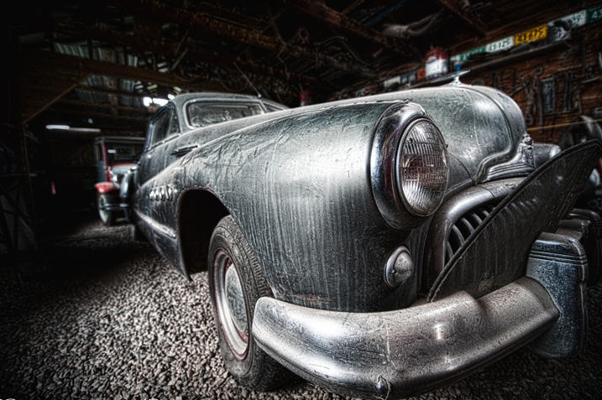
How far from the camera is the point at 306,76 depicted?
7026 mm

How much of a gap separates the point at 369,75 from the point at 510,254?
21.9ft

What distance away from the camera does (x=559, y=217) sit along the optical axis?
41.6 inches

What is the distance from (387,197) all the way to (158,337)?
1.76 metres

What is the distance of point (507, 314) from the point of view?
787 mm

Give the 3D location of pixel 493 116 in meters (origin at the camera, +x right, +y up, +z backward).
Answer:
(0.93, 0.41, -1.29)

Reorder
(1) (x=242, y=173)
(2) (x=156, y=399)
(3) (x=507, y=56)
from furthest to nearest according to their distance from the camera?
(3) (x=507, y=56) > (2) (x=156, y=399) > (1) (x=242, y=173)

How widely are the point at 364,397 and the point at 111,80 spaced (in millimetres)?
11667

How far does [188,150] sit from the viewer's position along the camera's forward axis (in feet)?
6.13

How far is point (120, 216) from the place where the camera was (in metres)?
6.23

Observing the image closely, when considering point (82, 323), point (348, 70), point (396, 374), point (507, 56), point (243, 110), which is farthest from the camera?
point (348, 70)

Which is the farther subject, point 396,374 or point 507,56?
point 507,56

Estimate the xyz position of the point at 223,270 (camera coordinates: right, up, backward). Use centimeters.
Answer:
(-40, -36, -142)

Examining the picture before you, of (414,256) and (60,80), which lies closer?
(414,256)

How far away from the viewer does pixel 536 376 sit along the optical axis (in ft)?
3.97

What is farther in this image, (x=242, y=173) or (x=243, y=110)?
(x=243, y=110)

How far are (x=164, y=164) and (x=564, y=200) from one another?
2552 millimetres

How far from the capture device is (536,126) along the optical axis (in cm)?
424

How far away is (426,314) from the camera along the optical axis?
0.69 metres

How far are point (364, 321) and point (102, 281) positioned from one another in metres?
2.96

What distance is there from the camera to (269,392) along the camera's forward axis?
1.23 metres

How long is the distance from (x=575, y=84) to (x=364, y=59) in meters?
4.15

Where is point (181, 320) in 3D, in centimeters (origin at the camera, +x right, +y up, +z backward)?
(-83, -84, -193)
